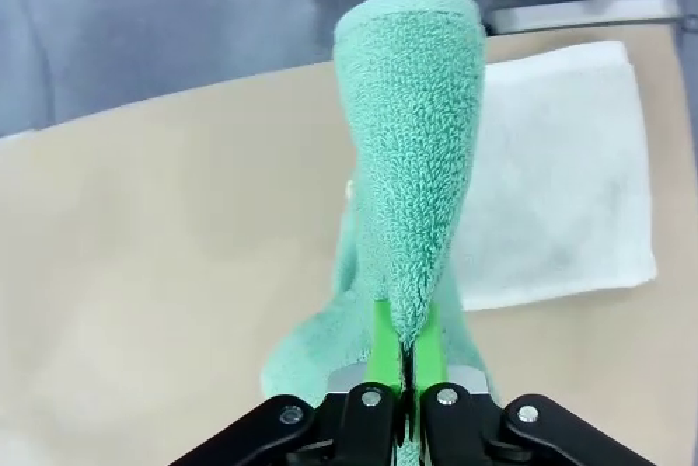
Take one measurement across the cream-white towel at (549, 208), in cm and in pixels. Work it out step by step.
Physical size ≈ 18.8 cm
Endpoints: (530, 58), (561, 294)
Size in pixels = sqrt((561 - 530)^2 + (294 - 58)^2) = 238 px
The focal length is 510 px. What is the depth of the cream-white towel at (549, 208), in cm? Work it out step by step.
Depth = focal length * physical size / size in pixels = 510 * 18.8 / 238 = 40.3 cm
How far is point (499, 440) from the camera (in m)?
0.093
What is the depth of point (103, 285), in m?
0.443
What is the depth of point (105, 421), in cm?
45.8
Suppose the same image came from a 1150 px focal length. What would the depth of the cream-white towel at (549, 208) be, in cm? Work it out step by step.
Depth = focal length * physical size / size in pixels = 1150 * 18.8 / 238 = 90.8 cm
